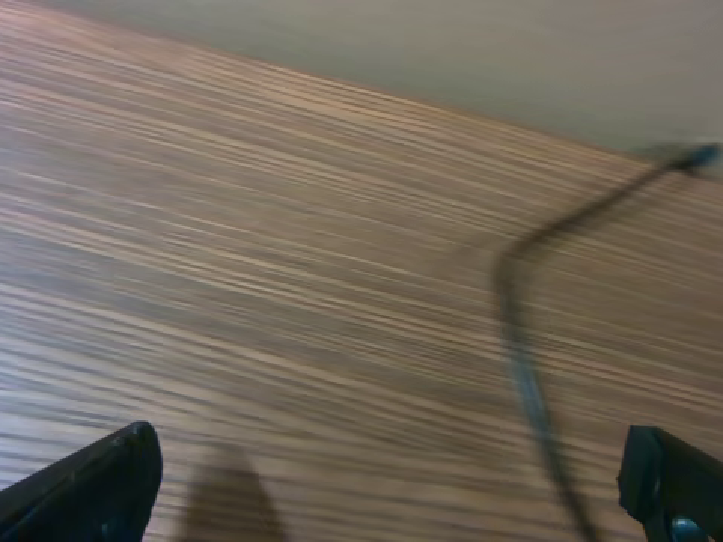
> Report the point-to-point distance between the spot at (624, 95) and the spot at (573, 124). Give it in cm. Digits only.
2.3
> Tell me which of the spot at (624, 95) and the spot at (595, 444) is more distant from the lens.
spot at (624, 95)
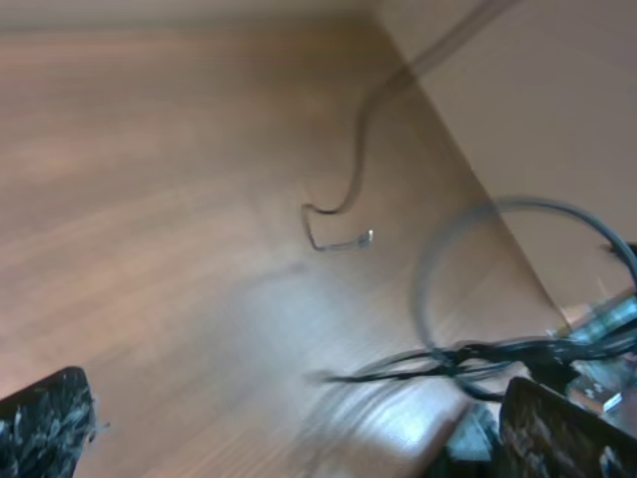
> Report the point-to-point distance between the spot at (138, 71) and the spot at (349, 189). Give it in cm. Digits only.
36.2
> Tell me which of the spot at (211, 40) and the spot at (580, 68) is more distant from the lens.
spot at (580, 68)
